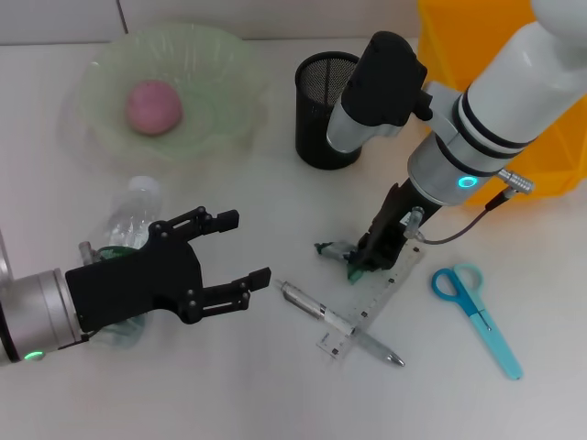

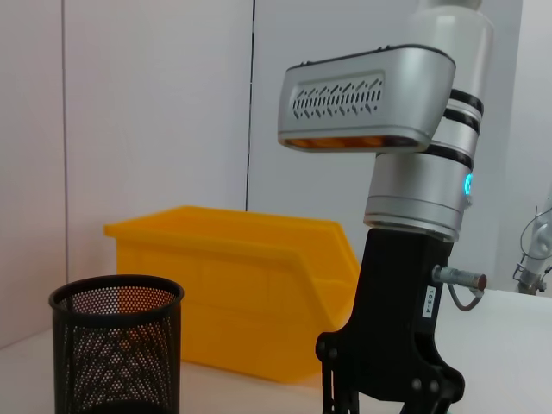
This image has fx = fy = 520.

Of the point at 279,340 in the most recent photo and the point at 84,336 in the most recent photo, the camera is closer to the point at 84,336 in the most recent photo.
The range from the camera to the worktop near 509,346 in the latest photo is 544 mm.
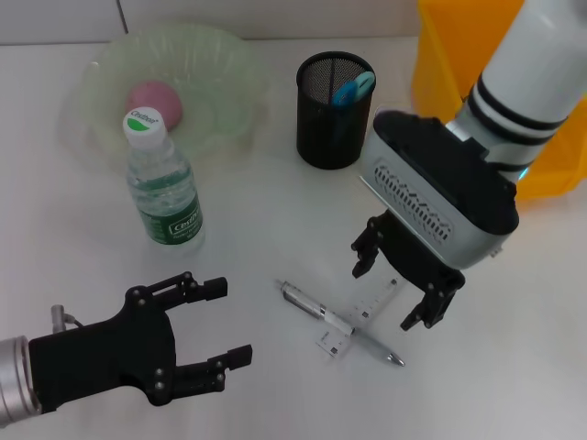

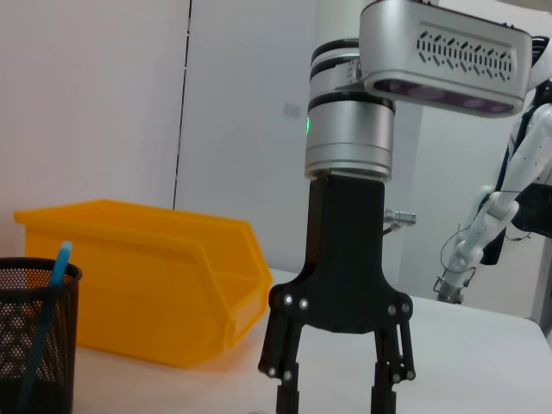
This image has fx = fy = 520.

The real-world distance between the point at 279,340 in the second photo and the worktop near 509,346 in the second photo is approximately 265 mm.
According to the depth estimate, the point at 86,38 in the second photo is 550 mm from the camera.
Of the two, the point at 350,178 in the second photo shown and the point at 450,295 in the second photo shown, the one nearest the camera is the point at 450,295 in the second photo shown.
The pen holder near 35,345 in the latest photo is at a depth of 338 mm.
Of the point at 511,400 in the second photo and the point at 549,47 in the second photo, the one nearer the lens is the point at 511,400 in the second photo.
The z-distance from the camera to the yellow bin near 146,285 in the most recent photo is 459 mm.
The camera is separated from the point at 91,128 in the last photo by 700 mm.
